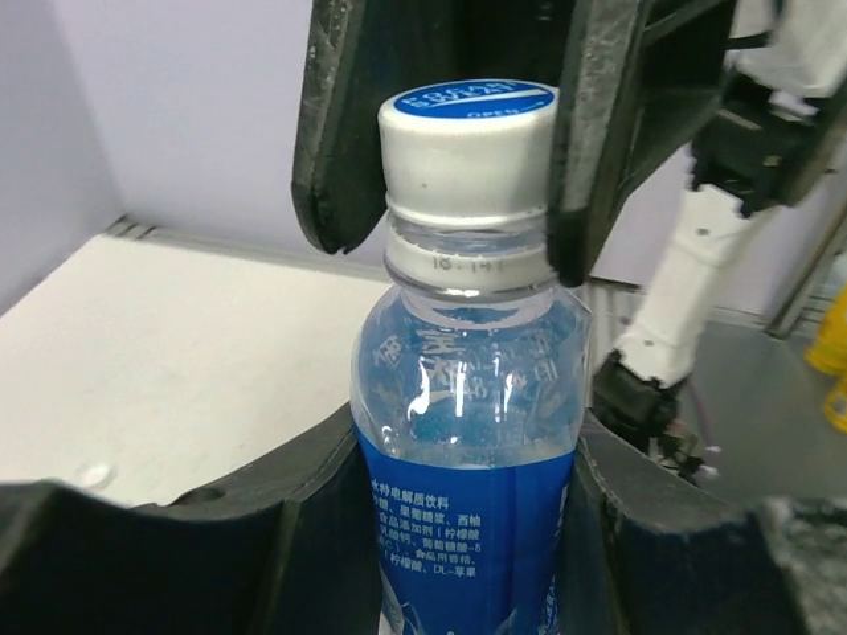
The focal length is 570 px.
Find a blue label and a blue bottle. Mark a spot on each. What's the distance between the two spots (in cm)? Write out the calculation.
Blue label: at (498, 98), depth: about 8.6 cm
Blue bottle: at (470, 347), depth: about 9.1 cm
Gap across the image: about 3.8 cm
Depth gap = 9.1 - 8.6 = 0.5 cm
Distance = sqrt(gap across the image^2 + depth gap^2) = sqrt(3.8^2 + 0.5^2) = 3.8 cm
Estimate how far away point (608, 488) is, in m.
0.08
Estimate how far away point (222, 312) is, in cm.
75.8
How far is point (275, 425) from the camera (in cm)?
64.1
